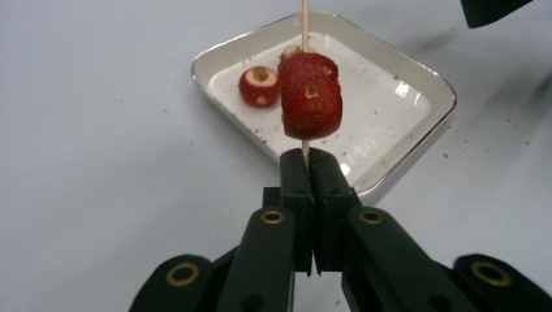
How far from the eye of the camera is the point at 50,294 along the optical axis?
0.123 meters

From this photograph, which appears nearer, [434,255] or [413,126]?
[434,255]

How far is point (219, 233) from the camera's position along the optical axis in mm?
146

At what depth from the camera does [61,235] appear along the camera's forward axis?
138mm

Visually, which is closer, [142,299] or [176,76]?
[142,299]

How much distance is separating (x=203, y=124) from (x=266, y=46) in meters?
0.095

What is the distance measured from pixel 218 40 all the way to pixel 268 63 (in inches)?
2.07

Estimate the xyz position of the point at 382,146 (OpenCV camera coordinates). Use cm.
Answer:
(7.0, -0.7, 18.8)

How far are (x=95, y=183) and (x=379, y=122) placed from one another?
0.183m

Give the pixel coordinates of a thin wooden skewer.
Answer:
[303,13]

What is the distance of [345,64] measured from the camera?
238mm

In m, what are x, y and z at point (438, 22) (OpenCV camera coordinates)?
(0.176, -0.145, 0.305)

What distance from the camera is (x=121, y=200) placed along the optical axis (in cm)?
15.1

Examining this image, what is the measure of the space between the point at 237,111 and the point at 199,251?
0.314 ft

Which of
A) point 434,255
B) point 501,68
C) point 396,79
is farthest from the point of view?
point 501,68

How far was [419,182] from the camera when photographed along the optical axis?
0.177 metres

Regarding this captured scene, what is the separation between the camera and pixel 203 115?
0.193m

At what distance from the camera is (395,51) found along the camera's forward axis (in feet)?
0.749
